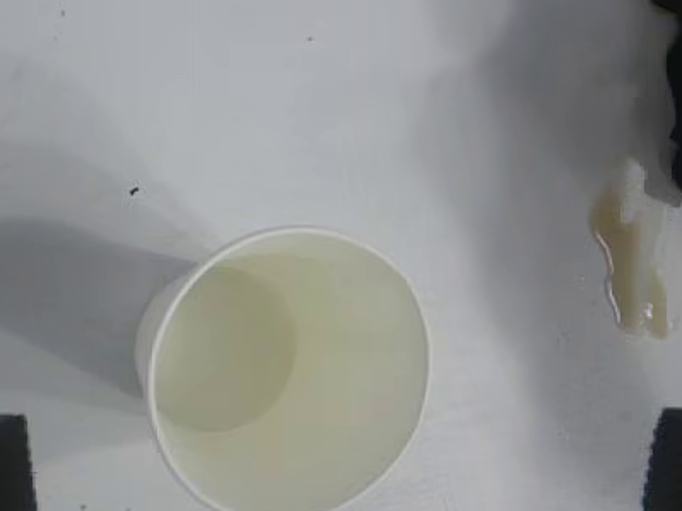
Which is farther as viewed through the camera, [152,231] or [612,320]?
[612,320]

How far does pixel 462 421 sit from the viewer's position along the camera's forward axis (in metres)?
0.315

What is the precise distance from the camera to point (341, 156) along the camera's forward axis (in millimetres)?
298

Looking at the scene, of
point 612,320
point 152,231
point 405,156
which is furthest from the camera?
point 612,320

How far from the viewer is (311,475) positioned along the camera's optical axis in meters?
0.235

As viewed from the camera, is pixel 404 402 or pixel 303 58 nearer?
pixel 404 402

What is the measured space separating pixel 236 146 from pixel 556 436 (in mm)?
161

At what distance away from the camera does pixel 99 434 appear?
0.263 metres

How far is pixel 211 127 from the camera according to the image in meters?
0.280

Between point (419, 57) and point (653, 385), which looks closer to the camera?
point (419, 57)

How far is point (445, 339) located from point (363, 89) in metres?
0.092

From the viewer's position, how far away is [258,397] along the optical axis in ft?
0.930

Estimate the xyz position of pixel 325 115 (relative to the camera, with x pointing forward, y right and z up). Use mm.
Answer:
(297, -5, 47)

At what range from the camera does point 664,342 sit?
13.95 inches

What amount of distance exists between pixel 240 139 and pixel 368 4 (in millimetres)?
67

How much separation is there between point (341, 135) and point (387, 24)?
0.043 metres

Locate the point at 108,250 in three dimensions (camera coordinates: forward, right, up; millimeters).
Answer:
(266, -70, 2)

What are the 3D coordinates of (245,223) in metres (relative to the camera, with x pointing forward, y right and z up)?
(0.284, -0.031, 0.010)

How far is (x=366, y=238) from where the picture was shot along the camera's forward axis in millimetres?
301

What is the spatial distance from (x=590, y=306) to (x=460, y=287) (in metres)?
0.059

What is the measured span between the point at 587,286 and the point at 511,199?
4.7 centimetres

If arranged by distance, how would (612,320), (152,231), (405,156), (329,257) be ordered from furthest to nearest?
(612,320), (405,156), (152,231), (329,257)

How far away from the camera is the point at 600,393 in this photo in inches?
13.41
